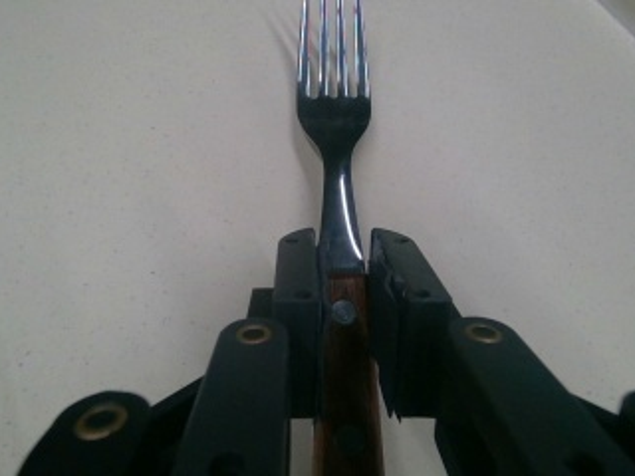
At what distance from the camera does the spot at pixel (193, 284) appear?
Roughly 11.8 centimeters
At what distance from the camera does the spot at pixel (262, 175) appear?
Roughly 13.5 centimeters
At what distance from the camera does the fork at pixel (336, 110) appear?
Roughly 13.5 centimeters
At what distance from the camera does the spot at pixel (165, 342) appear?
Roughly 11.2 centimeters
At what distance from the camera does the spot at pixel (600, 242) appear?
Roughly 13.6 centimeters
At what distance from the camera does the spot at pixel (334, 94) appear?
Roughly 13.8 centimeters
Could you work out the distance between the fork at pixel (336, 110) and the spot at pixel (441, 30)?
Roughly 6.7 centimeters
